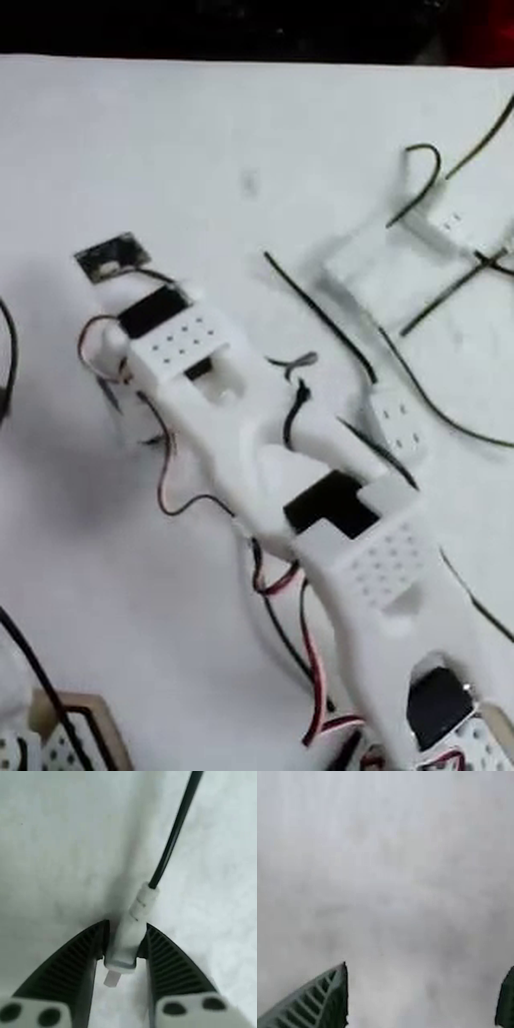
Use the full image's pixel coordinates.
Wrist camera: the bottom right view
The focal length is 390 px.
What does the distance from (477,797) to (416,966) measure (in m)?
0.06

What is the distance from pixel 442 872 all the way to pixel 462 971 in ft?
0.11

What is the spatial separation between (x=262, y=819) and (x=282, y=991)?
0.06m

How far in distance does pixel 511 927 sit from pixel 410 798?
0.176ft

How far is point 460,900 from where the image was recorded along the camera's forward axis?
0.13 metres

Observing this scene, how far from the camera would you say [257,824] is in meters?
0.13

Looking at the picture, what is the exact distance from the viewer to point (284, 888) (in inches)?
5.16

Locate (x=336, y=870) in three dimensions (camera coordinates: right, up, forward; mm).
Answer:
(-16, 10, 130)

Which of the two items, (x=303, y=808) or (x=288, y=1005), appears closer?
(x=288, y=1005)

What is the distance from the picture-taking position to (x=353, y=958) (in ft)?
0.43

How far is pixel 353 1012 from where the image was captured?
134 mm

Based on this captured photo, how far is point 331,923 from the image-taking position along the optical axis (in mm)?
132

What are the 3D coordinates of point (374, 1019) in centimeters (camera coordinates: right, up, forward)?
(-0.4, -4.2, 13.4)

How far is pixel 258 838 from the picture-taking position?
130 mm

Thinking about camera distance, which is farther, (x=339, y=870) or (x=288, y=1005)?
(x=339, y=870)

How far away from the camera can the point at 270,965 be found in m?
0.13

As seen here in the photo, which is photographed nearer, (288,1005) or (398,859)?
(288,1005)
